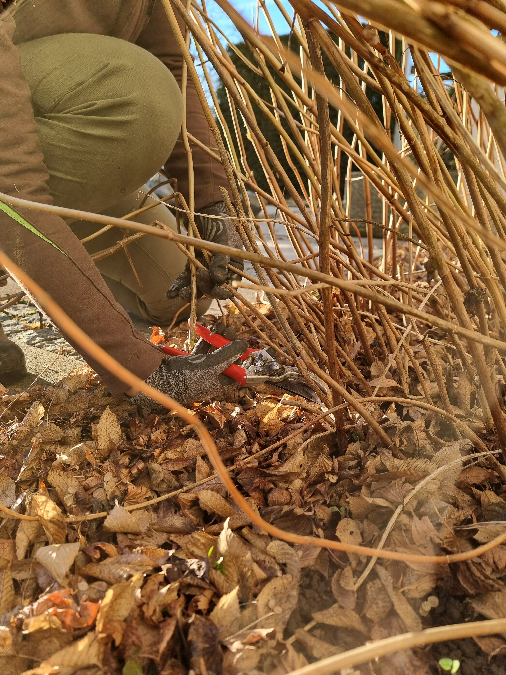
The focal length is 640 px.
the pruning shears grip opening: 4.8 cm.
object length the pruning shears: 20.9 cm.
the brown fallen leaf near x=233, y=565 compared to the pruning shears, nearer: The brown fallen leaf.
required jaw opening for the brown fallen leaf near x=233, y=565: 3.7 cm.
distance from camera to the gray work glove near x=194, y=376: 75.0 cm.
